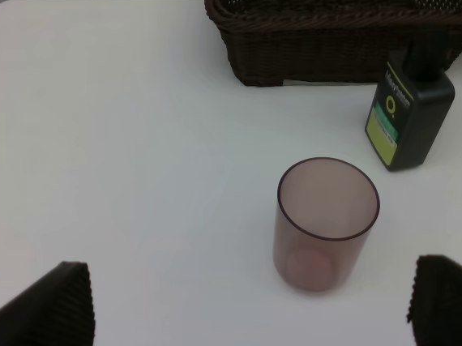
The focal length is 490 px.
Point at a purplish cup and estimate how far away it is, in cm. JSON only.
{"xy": [327, 224], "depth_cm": 39.6}
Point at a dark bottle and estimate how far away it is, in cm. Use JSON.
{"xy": [411, 119], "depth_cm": 40.5}
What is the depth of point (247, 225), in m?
0.42
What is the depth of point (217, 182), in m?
0.45
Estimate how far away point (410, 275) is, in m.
0.39
